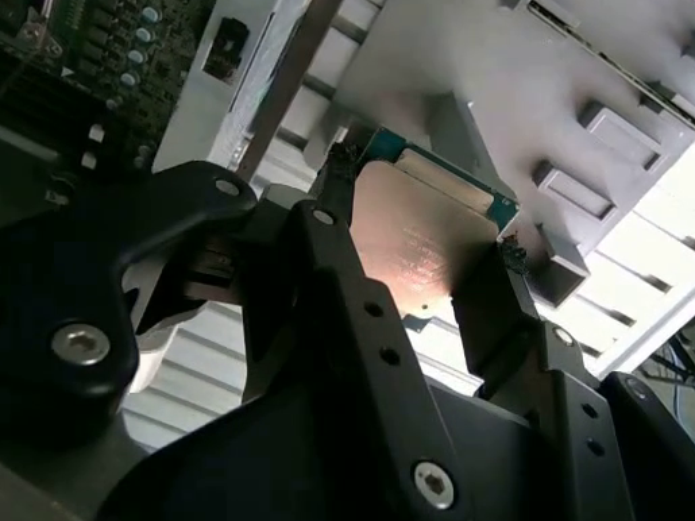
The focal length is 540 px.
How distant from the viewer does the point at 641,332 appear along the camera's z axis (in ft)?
1.416

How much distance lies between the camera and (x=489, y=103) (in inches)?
13.17

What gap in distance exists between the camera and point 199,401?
0.501 metres

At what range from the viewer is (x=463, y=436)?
3.12 inches

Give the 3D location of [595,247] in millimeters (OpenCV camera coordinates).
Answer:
(183, -9, 385)

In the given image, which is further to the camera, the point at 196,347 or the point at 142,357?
the point at 196,347

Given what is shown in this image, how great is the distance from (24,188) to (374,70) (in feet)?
0.710

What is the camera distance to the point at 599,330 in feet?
1.421

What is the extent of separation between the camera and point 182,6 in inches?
11.95

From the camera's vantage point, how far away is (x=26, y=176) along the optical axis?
1.070ft

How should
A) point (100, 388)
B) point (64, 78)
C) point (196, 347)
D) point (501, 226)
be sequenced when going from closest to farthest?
point (100, 388) < point (501, 226) < point (64, 78) < point (196, 347)

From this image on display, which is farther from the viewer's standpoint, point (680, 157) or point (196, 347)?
point (196, 347)

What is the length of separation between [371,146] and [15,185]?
267 mm

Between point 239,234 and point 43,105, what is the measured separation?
0.977ft

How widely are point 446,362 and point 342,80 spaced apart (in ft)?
0.828

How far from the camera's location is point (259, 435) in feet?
0.219

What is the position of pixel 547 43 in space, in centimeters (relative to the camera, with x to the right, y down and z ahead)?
(12.0, -13.0, 31.3)

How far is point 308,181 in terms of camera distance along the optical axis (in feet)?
1.242

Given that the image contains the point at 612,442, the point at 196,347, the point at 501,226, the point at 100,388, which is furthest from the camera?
the point at 196,347

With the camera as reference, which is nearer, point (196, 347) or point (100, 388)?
point (100, 388)

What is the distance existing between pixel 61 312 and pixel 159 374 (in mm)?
446

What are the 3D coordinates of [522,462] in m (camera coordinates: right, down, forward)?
(0.027, 0.031, 0.080)
